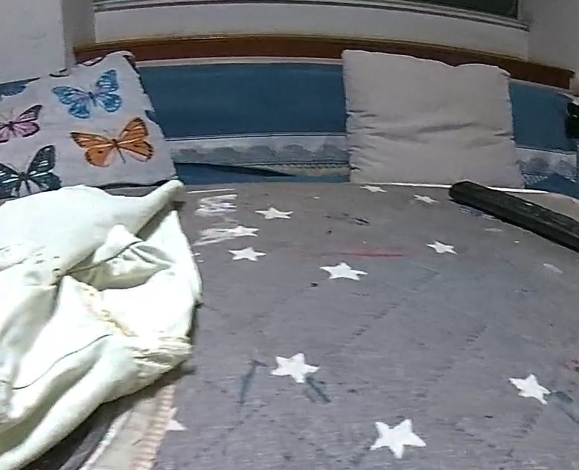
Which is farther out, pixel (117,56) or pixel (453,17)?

Pixel (453,17) is further away.

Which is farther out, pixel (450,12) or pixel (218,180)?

Pixel (450,12) is further away.

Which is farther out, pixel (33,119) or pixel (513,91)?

Pixel (513,91) is further away.

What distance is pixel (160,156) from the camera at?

It's roughly 5.4 ft from the lens.

